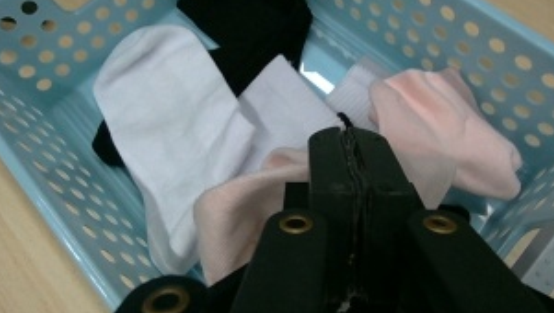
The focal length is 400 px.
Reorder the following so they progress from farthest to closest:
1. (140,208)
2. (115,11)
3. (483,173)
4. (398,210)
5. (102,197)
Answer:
(115,11) → (140,208) → (102,197) → (483,173) → (398,210)

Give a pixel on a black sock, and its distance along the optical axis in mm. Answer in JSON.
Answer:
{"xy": [253, 11], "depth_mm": 290}

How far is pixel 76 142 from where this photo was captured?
0.915 ft

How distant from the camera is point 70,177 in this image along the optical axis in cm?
22.2

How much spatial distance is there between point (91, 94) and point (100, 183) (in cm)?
7.6

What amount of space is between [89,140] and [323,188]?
241 millimetres

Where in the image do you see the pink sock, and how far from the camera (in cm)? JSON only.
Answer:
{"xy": [442, 122], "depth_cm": 20.7}

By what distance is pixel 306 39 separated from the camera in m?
0.282

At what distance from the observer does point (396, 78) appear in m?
0.218

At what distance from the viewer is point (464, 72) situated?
8.61 inches

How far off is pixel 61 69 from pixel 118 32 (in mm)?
45

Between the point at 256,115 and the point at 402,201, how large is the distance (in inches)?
7.16

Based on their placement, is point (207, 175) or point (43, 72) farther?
point (43, 72)

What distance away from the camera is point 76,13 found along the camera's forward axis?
260mm

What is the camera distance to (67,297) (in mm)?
249

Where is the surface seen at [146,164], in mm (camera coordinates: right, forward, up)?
(-78, 249, -5)

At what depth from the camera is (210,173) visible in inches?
8.84

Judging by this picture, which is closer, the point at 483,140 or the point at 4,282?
the point at 483,140

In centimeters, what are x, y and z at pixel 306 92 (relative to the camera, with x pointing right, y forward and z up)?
(1.8, 24.3, 3.9)

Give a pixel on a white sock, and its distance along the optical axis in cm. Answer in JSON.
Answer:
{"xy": [166, 115], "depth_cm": 26.4}
